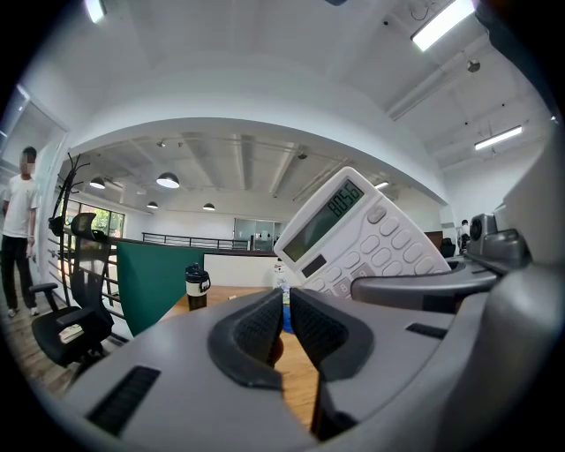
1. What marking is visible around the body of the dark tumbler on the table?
The tumbler has a white band around its body.
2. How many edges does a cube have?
Twelve edges.
3. How far is the spot at 327,139 from where the picture was taken? Roughly is fine.
The depth is 118 cm.
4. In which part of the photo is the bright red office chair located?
On the left, but it is black.
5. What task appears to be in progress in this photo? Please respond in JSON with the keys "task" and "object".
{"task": "handling an object above a table with a gripper", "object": "white calculator"}
